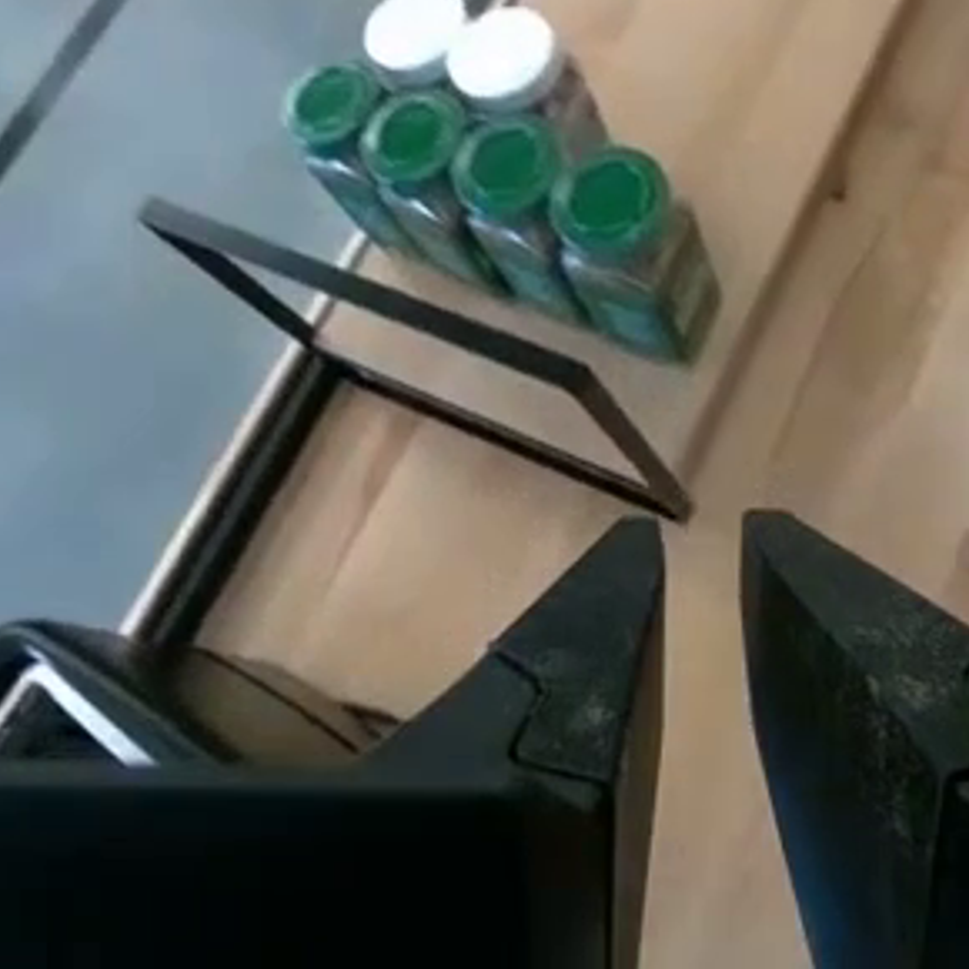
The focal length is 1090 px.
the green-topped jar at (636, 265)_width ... 2.0 in.
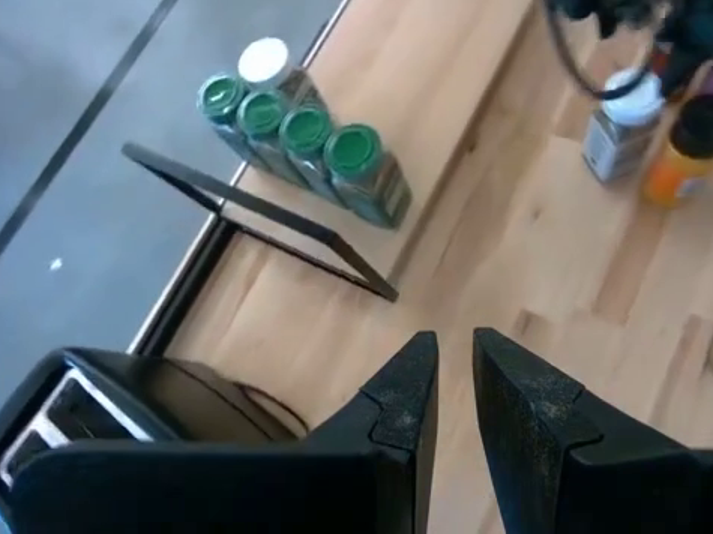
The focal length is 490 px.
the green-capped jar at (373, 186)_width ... 2.0 in.
